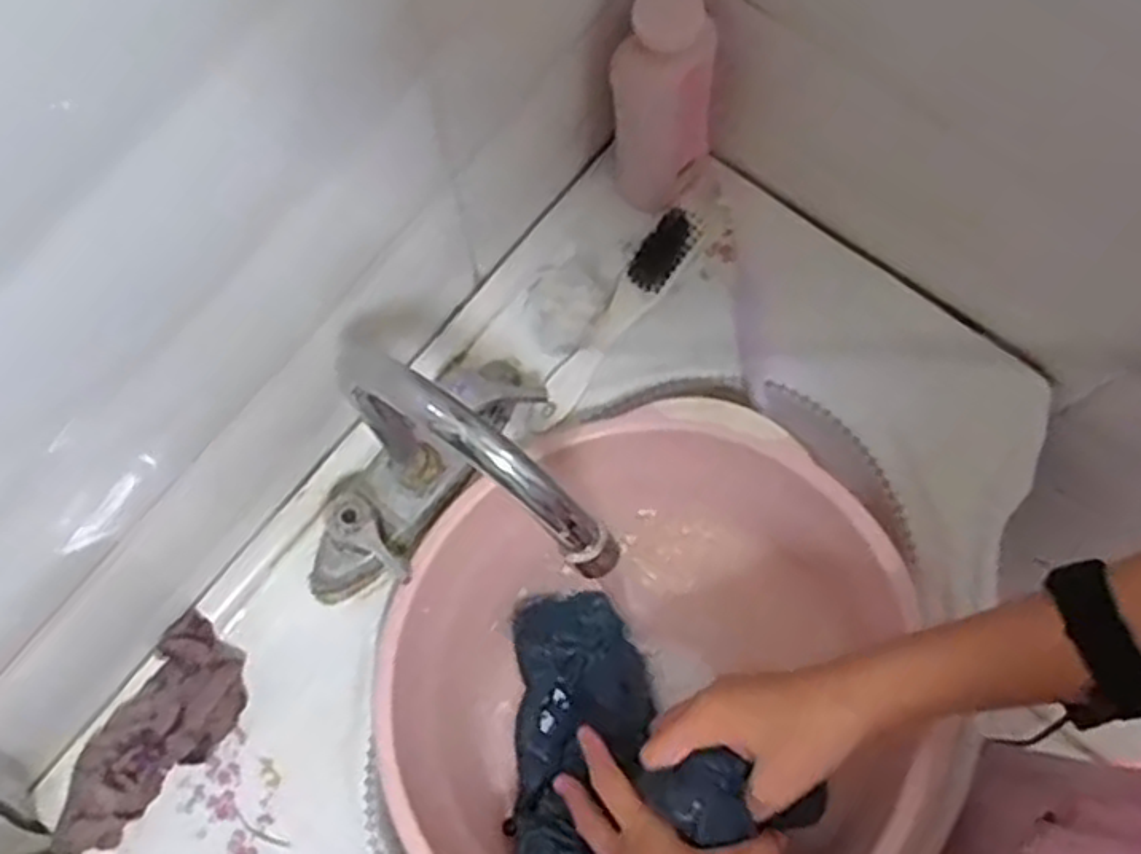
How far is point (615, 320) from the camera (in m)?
0.661
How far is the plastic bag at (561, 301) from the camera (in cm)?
66.9
